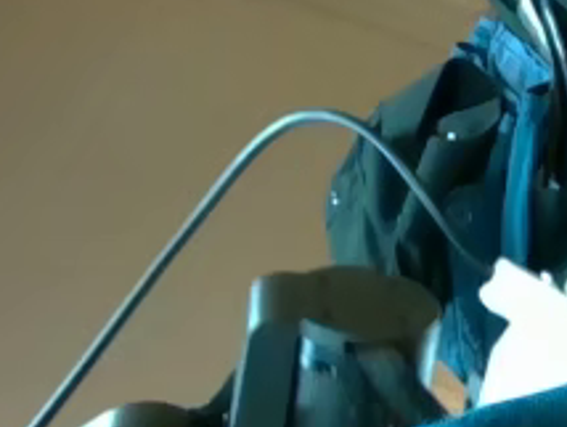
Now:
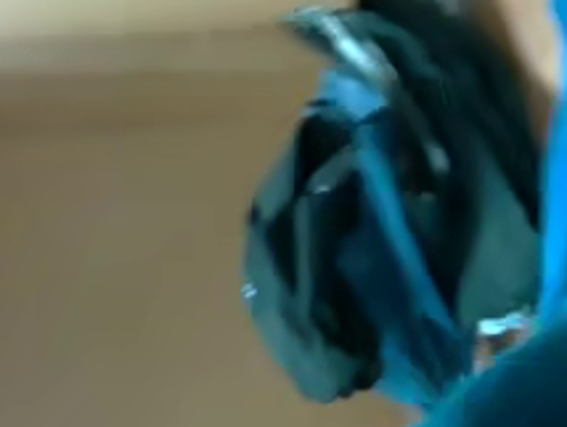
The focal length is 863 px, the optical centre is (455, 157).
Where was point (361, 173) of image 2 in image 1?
[503, 137]
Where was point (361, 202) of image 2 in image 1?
[491, 164]
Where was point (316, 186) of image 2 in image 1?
[446, 130]
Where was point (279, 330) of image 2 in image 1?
[355, 247]
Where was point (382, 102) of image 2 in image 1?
[549, 76]
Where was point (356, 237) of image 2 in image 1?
[469, 192]
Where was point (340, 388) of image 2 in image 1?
hidden
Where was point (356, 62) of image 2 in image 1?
[532, 26]
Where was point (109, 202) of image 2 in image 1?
[216, 55]
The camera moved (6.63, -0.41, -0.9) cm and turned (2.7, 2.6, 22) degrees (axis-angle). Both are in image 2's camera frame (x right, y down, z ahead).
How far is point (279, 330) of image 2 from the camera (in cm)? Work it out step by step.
Match in image 1: (355, 247)
Lens distortion: small
With the camera's turn undone = (355, 247) rotated by (-2.7, -2.6, -22) degrees = (365, 327)
Disparity in x = 365 - 279 = 86 px
Pixels from centre = 365 - 455 = -90 px
Depth = (focal length · move right - pixels from centre · move ahead) / disparity = (863 · 6.63 - (-90) · (-0.9)) / 86 = (5721.69 - 81) / 86 = 5640.69 / 86 = 65.6 cm
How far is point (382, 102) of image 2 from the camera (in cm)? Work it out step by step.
Match in image 1: (549, 76)
Lens distortion: small
With the camera's turn undone = (549, 76) rotated by (-2.7, -2.6, -22) degrees = (481, 94)
Disparity in x = 481 - 382 = 99 px
Pixels from centre = 481 - 455 = 26 px
Depth = (focal length · move right - pixels from centre · move ahead) / disparity = (863 · 6.63 - 26 · (-0.9)) / 99 = (5721.69 - (-23.4)) / 99 = 5745.09 / 99 = 58.0 cm
